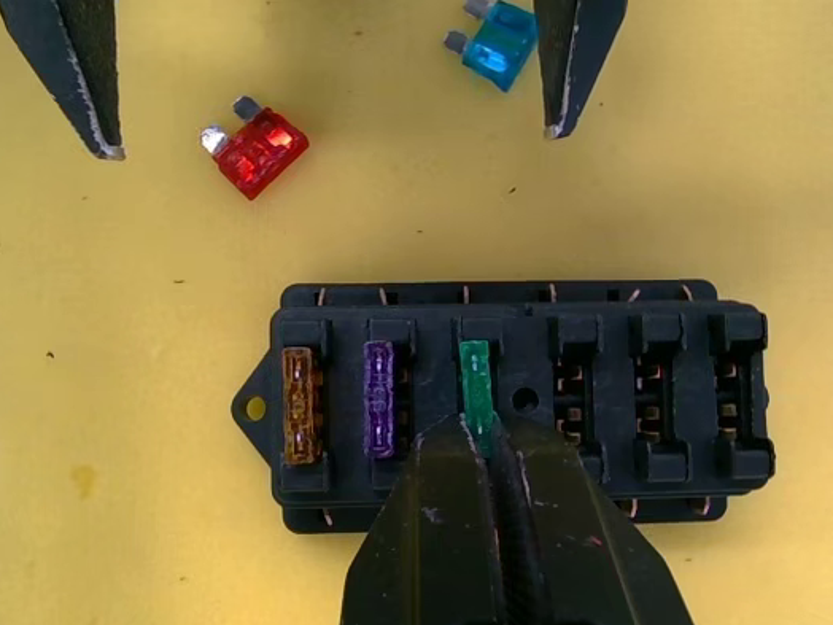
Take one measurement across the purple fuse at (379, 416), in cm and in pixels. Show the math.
Real size ≈ 2.1 cm
Opposite edges: (379, 341), (379, 458)
Apparent size = 458 - 341 = 117 px
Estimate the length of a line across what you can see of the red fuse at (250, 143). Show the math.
Real size ≈ 1.8 cm
Opposite edges: (222, 170), (280, 116)
Apparent size = √((280 - 222)² + (170 - 116)²) = 79 px
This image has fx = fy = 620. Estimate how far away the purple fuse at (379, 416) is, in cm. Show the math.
Depth = focal length × real size / apparent size = 620 × 2.1 / 117 = 11.1 cm
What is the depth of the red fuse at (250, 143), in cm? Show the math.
Depth = focal length × real size / apparent size = 620 × 1.8 / 79 = 14.1 cm
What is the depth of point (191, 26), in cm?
14.2
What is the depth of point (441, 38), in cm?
14.7
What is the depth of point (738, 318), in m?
0.119
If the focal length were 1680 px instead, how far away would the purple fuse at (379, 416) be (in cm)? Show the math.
Depth = focal length × real size / apparent size = 1680 × 2.1 / 117 = 30.2 cm
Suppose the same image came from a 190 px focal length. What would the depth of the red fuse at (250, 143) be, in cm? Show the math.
Depth = focal length × real size / apparent size = 190 × 1.8 / 79 = 4.3 cm
